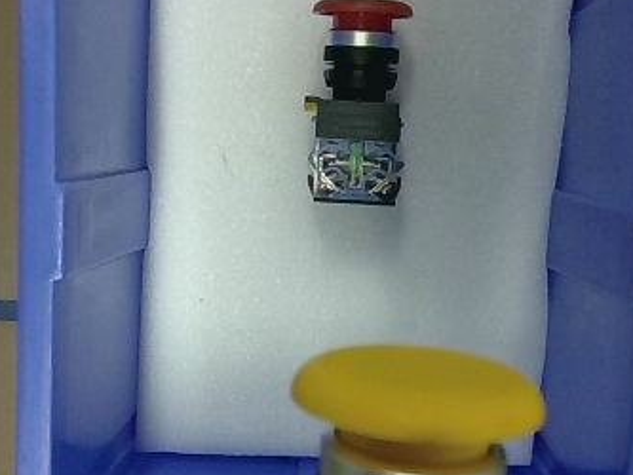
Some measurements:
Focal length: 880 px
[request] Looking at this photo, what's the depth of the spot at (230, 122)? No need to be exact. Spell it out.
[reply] thirty-seven centimetres
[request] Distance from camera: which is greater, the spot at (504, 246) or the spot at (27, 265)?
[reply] the spot at (504, 246)
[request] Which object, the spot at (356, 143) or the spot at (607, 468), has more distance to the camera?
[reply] the spot at (356, 143)
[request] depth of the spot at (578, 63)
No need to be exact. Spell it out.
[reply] thirty-five centimetres
